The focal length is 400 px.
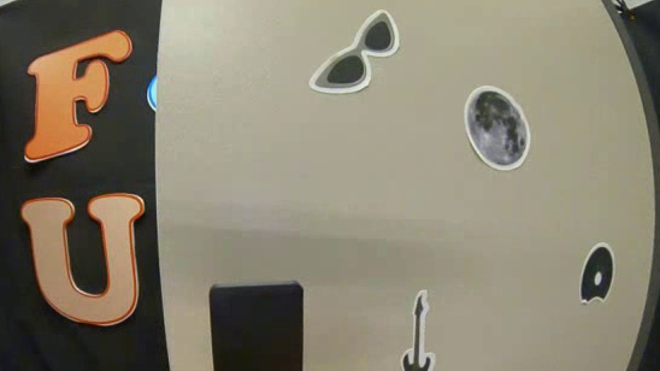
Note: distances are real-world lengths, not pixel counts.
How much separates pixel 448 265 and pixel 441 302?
0.077 ft

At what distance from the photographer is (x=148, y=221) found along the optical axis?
2.327 feet

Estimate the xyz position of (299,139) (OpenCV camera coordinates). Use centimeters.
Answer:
(-1.4, -2.6, 18.7)

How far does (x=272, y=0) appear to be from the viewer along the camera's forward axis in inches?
7.45

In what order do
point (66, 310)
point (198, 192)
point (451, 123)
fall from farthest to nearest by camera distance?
point (66, 310)
point (451, 123)
point (198, 192)

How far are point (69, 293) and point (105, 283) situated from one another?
0.339ft

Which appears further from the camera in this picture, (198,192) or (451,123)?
(451,123)

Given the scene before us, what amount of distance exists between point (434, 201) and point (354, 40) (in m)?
0.106

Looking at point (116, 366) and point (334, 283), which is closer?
point (334, 283)

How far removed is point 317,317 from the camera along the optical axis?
0.177m

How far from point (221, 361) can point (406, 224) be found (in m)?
0.120

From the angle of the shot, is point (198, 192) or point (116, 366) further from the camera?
point (116, 366)

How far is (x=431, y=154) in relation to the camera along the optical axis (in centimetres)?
20.2

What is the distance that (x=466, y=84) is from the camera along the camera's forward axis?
0.209 m

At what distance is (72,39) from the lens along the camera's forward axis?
2.465 feet

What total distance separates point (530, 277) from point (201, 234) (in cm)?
19.6

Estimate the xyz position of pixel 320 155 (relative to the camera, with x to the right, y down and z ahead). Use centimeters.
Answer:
(-0.4, -1.7, 18.9)

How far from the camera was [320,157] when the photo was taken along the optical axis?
0.189 meters

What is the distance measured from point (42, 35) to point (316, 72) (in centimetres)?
99.6

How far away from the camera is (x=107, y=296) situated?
684 mm

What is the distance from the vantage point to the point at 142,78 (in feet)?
2.511

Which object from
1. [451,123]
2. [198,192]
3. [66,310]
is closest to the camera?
[198,192]

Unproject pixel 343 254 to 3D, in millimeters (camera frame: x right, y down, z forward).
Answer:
(7, 38, 186)
